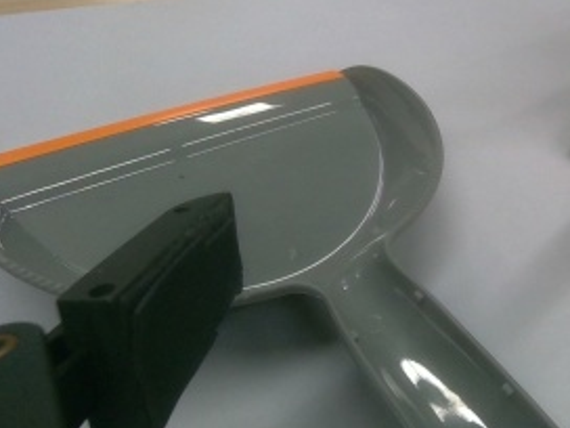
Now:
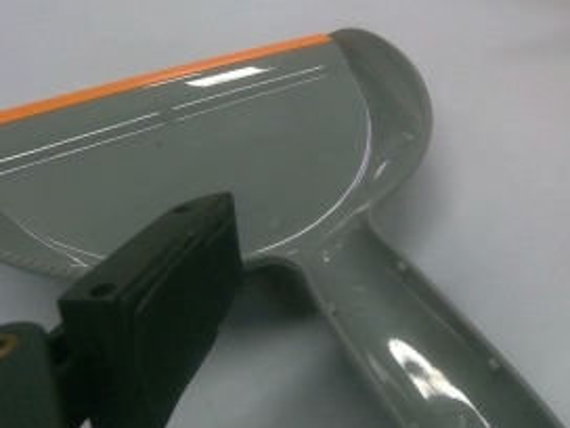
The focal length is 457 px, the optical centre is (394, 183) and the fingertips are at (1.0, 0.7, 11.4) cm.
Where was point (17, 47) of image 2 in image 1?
[45, 84]
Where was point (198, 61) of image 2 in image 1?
[208, 99]
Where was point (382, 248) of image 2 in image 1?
[399, 278]
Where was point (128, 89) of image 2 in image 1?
[141, 126]
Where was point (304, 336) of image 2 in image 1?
[326, 362]
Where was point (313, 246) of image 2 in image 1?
[331, 275]
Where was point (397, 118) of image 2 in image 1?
[408, 154]
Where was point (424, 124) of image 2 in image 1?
[435, 160]
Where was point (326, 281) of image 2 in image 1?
[345, 309]
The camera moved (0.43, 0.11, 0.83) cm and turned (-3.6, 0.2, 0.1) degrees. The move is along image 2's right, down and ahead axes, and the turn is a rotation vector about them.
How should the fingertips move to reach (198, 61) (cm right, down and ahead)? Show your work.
Same point in image 1: (208, 99)
Lens distortion: small
Corrected for the turn = (208, 99) rotated by (3.6, -0.2, -0.1) degrees = (203, 69)
Shift in y = 69 - 61 = 8 px, too small to triangulate
Depth by eye ≈ 22.9 cm
Right of the camera = (x - centre x) * depth / focal length = (198 - 394) * 22.9 / 457 = -9.8 cm
Down from the camera = (y - centre y) * depth / focal length = (61 - 183) * 22.9 / 457 = -6.1 cm
From the fingertips = (right, down, depth) - fingertips = (-9.8, -6.1, 22.9) - (1.0, 0.7, 11.4) = (-10.8, -6.8, 11.5) cm
Would closing now pinch that exact spot? no
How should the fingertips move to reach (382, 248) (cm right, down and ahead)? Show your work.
Same point in image 1: (399, 278)
Lens distortion: small
Corrected for the turn = (399, 278) rotated by (3.6, -0.2, -0.1) degrees = (397, 248)
Shift in x = 397 - 382 = 15 px
Pixels from centre = 397 - 394 = 3 px
Depth = (focal length * move right - pixels from centre * move ahead) / shift = (457 * 0.43 - 3 * 0.83) / 15 = (196.51 - 2.49) / 15 = 194.02 / 15 = 12.9 cm
Right of the camera = (x - centre x) * depth / focal length = (382 - 394) * 12.9 / 457 = -0.3 cm
Down from the camera = (y - centre y) * depth / focal length = (248 - 183) * 12.9 / 457 = 1.8 cm
From the fingertips = (right, down, depth) - fingertips = (-0.3, 1.8, 12.9) - (1.0, 0.7, 11.4) = (-1.3, 1.1, 1.5) cm
Would closing now pinch that exact spot? maybe
